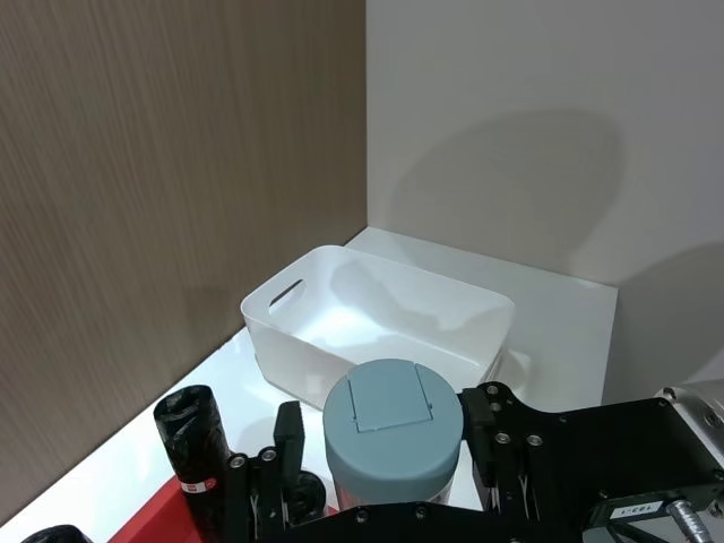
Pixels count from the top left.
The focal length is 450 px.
<question>Need depth of point (655, 413) from the camera.
a: 20cm
b: 35cm</question>
<answer>a</answer>
<question>Report the depth difference of point (416, 83) with respect to point (137, 165).
a: 14cm
b: 30cm</question>
<answer>b</answer>
<question>Is distance camera to point (460, 330) smaller than 30cm?
a: Yes
b: No</question>
<answer>b</answer>
<question>what depth is point (74, 487) at
a: 122cm
b: 76cm
c: 48cm
d: 30cm</question>
<answer>c</answer>
<question>Find the distance between point (662, 18) and the camera.
a: 57cm
b: 96cm</question>
<answer>a</answer>
<question>Between point (460, 330) and point (137, 165), how far is it?
a: 45cm
b: 23cm
c: 87cm</question>
<answer>a</answer>
<question>What's the distance from my viewpoint to point (384, 429)?
a: 16cm
b: 11cm</question>
<answer>a</answer>
<question>Point (384, 429) is how far from point (662, 18)?
a: 134cm
b: 34cm
c: 67cm
d: 269cm</question>
<answer>c</answer>
